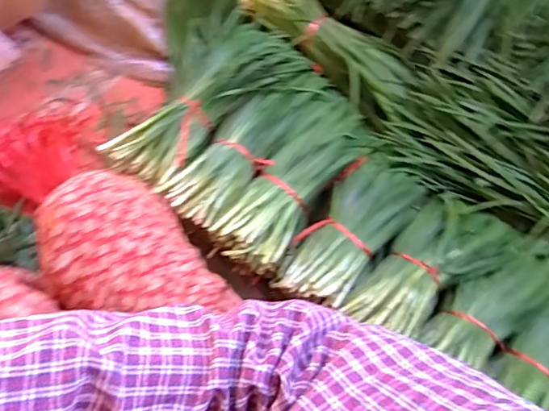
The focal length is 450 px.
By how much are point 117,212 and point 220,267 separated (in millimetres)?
355

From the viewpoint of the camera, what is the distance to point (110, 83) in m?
0.951

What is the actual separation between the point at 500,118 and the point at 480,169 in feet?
0.342

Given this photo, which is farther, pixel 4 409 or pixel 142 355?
pixel 142 355

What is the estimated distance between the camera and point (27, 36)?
1.006 m

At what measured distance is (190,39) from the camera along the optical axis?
0.887 meters

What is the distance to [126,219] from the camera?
427 millimetres

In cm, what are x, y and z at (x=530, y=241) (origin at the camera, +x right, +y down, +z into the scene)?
(42.9, 6.0, 75.7)

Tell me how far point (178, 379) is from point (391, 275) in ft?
1.572

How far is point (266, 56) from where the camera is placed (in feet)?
2.601

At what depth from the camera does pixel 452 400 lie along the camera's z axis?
202 millimetres

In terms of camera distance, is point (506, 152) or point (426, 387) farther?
point (506, 152)

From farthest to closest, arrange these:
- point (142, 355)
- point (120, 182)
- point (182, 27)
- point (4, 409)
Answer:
point (182, 27)
point (120, 182)
point (142, 355)
point (4, 409)

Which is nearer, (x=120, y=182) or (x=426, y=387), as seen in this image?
(x=426, y=387)

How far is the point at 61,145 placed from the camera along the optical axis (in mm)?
841

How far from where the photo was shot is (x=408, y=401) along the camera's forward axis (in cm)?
21.1

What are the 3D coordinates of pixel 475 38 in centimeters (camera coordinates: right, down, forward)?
(34.9, -29.1, 78.5)

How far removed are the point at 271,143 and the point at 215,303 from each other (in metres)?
0.378

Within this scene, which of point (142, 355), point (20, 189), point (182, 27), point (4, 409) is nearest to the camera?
point (4, 409)

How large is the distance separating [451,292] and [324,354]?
50.2 centimetres

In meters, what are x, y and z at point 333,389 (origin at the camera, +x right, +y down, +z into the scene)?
(0.031, 0.097, 0.238)

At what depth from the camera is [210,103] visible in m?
0.764

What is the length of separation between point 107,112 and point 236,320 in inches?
29.60
